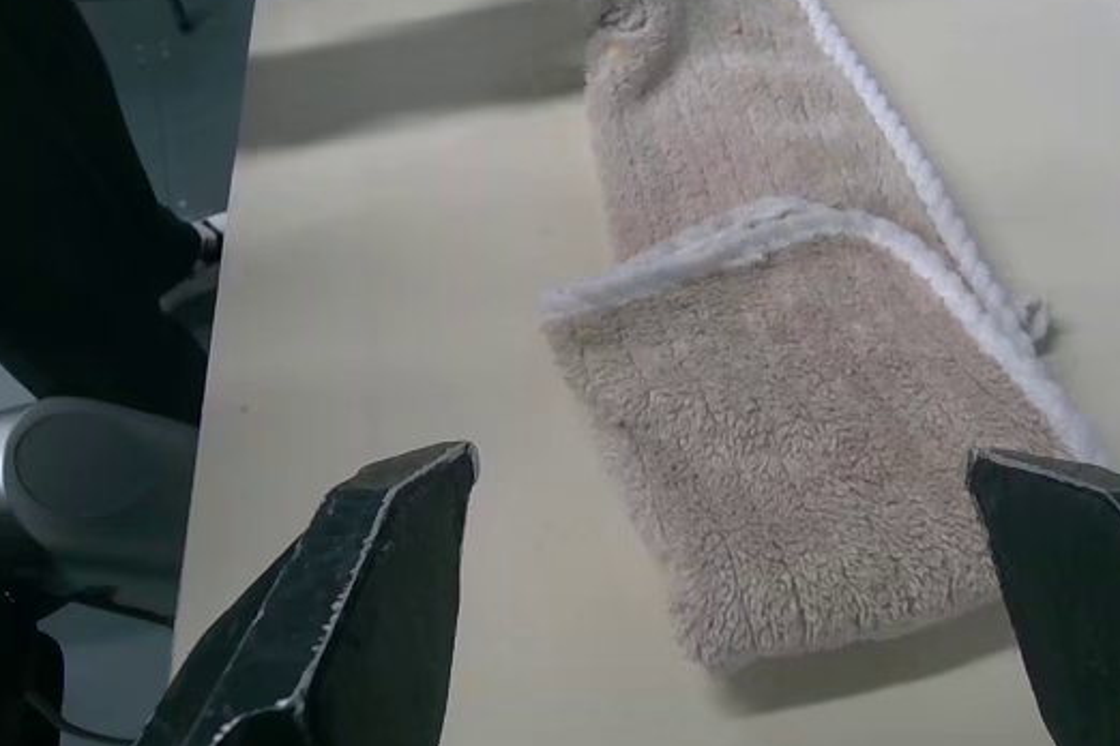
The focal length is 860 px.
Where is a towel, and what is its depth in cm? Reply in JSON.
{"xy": [790, 359], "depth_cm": 25.2}
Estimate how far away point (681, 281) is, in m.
0.28
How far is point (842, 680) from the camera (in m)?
0.20
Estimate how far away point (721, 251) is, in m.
0.28
